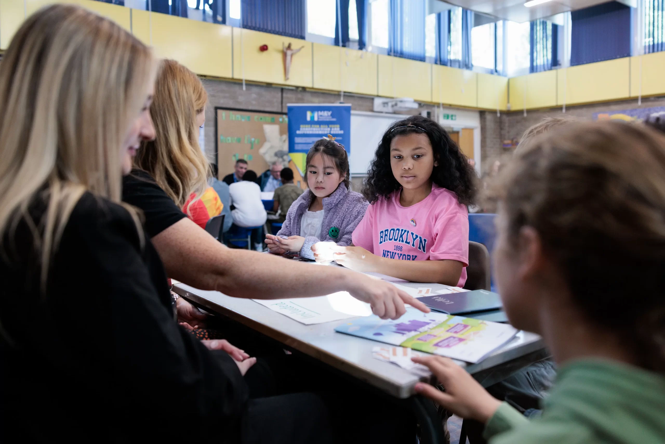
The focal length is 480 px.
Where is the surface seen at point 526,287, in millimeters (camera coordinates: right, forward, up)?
(261, 640, -88)

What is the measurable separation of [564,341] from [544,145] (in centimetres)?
25

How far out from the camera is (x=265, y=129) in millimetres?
7020

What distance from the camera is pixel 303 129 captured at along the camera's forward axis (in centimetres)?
629

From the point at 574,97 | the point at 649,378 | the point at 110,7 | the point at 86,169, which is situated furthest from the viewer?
the point at 574,97

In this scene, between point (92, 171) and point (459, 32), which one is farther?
point (459, 32)

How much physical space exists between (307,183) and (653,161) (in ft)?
8.21

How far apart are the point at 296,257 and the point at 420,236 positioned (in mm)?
661

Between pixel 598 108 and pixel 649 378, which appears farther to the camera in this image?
pixel 598 108

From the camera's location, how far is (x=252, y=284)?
118 centimetres

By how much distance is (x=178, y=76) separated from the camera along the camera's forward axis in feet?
4.66

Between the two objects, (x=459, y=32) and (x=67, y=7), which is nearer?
(x=67, y=7)

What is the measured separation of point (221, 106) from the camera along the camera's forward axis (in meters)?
6.61

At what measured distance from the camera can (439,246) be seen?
198cm

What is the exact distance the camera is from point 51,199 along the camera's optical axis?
0.66m

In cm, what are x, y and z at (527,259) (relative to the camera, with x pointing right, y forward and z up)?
(25, 61, -5)

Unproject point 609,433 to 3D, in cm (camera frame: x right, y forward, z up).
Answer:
(28, 49, -22)

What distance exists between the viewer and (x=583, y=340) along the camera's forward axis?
0.58 meters

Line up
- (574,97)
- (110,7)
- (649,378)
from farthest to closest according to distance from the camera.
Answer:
(574,97)
(110,7)
(649,378)

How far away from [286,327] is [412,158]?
1.23 meters

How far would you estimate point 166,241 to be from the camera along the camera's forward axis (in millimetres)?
1139

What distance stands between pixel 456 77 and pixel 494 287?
23.4 feet

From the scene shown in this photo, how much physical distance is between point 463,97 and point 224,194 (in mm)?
5592
